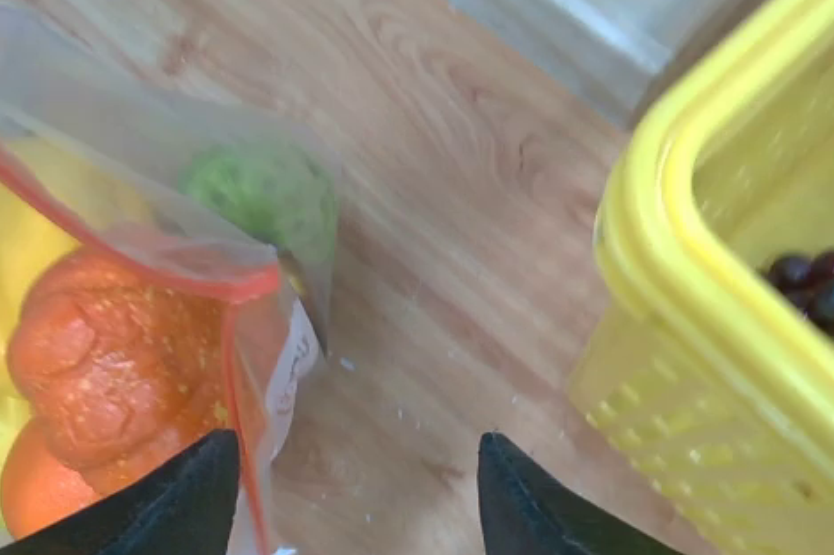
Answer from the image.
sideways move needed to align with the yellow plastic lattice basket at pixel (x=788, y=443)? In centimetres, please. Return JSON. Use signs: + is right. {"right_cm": 7.9}
